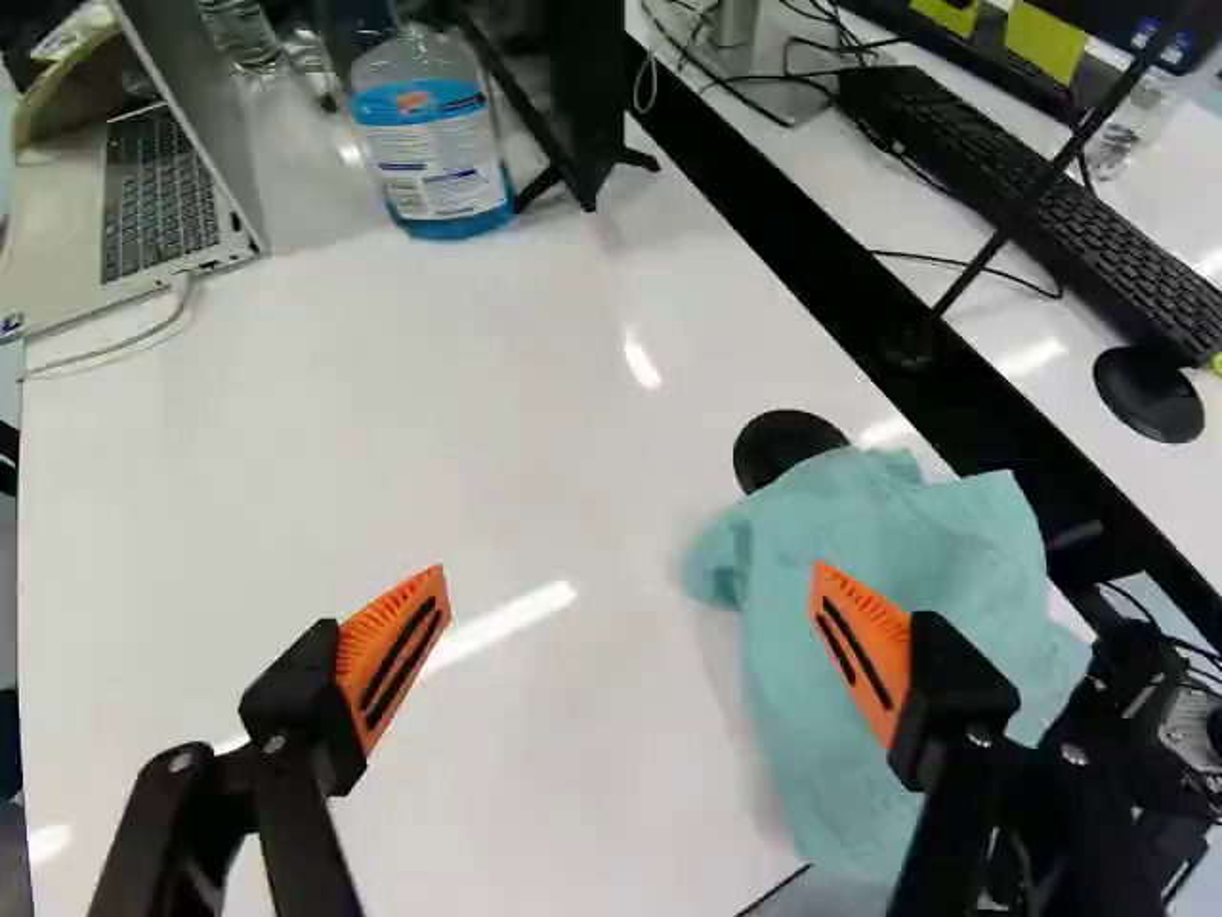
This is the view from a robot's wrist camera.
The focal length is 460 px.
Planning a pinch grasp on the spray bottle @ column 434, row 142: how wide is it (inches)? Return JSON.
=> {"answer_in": 3.8}
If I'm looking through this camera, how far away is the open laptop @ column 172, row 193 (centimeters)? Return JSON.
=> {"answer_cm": 41.3}
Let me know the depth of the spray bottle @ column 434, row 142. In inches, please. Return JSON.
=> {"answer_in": 13.2}
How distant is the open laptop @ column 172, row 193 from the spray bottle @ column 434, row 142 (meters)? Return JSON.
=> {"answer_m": 0.292}
